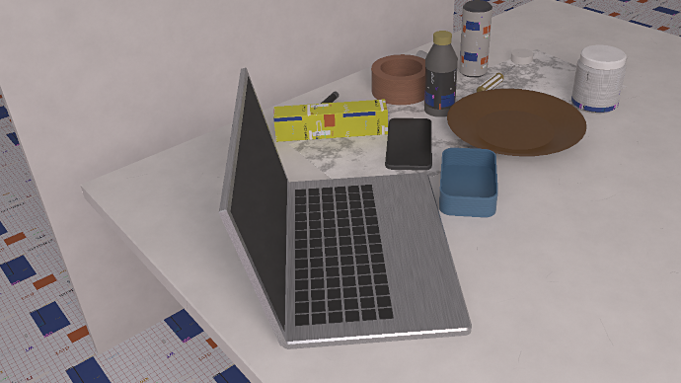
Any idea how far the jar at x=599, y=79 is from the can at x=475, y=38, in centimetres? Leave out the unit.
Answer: 23.6
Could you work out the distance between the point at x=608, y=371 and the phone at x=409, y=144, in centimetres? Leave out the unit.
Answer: 48.0
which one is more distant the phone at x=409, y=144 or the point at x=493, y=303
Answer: phone at x=409, y=144
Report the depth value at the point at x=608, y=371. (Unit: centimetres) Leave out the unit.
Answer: 70.8
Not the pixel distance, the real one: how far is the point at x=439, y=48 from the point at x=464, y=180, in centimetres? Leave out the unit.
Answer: 23.8
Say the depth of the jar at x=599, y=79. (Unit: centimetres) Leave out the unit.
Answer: 109.8
